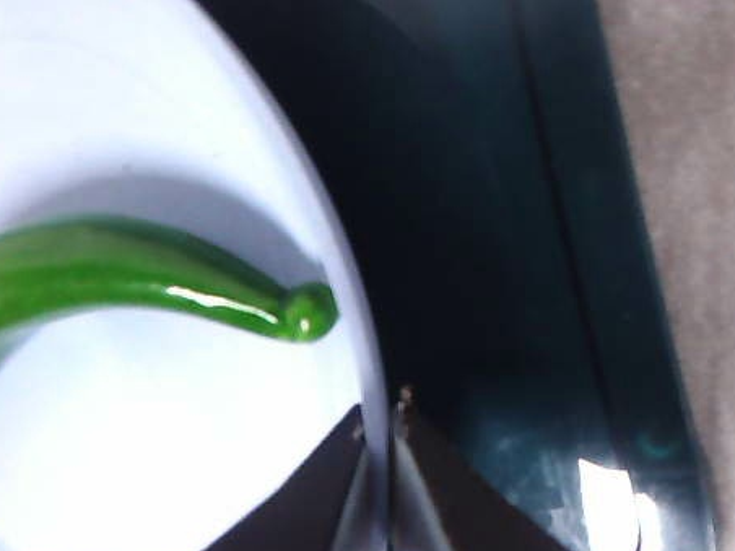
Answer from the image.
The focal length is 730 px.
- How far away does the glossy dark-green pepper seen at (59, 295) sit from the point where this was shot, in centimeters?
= 15.4
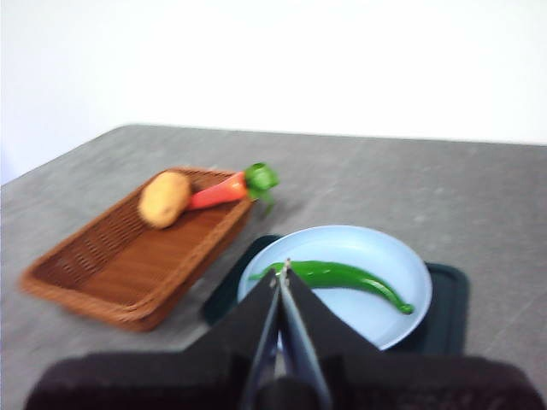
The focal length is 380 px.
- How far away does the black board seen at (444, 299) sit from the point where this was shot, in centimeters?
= 40.9
